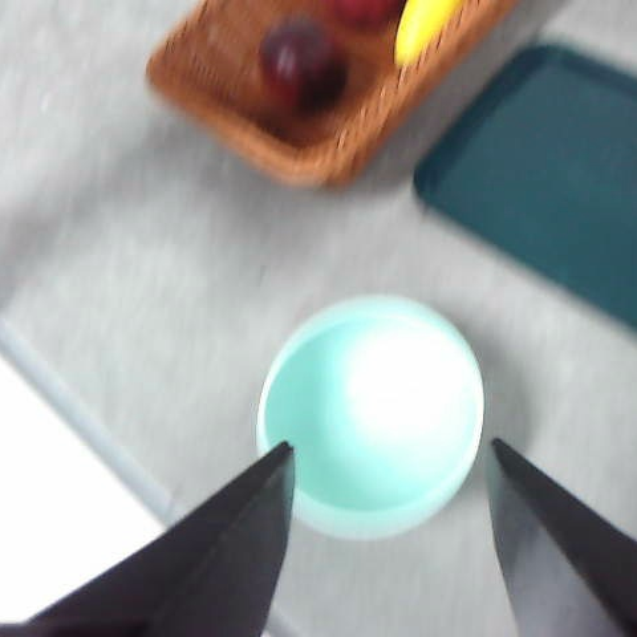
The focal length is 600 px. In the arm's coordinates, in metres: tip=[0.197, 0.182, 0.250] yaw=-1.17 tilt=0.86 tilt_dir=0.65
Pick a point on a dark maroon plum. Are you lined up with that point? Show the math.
Dark maroon plum: pixel (304, 67)
Going straight down, the gripper lands at: (498, 555)
Gap right in the picture ≈ -0.103 m
Gap up in the picture ≈ 0.308 m
Picture right, in the arm's axes = (cos(yaw), sin(yaw)) = (cos(-1.17), sin(-1.17)) = (0.390, -0.921)
Picture up, in the arm's axes = (-sin(yaw), cos(yaw)) = (0.921, 0.390)
Move = gap right × picture right + gap up × picture up = -0.103 × (0.390, -0.921) + 0.308 × (0.921, 0.390) = (0.243, 0.215) m
Target = tip + move = (0.197, 0.182) + (0.243, 0.215) = (0.440, 0.397) m
Length of the move = √(0.243² + 0.215²) = 0.324 m
Lined up (within 0.02 m)? 0.324 ≥ 0.02, so no
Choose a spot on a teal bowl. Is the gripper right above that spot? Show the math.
Teal bowl: pixel (372, 392)
Going straight down, the gripper lands at: (498, 555)
Gap right in the picture ≈ -0.071 m
Gap up in the picture ≈ 0.094 m
Picture right, in the arm's axes = (cos(yaw), sin(yaw)) = (cos(-1.17), sin(-1.17)) = (0.390, -0.921)
Picture up, in the arm's axes = (-sin(yaw), cos(yaw)) = (0.921, 0.390)
Move = gap right × picture right + gap up × picture up = -0.071 × (0.390, -0.921) + 0.094 × (0.921, 0.390) = (0.059, 0.102) m
Target = tip + move = (0.197, 0.182) + (0.059, 0.102) = (0.256, 0.284) m
Length of the move = √(0.059² + 0.102²) = 0.118 m
Lined up (within 0.02 m)? 0.118 ≥ 0.02, so no
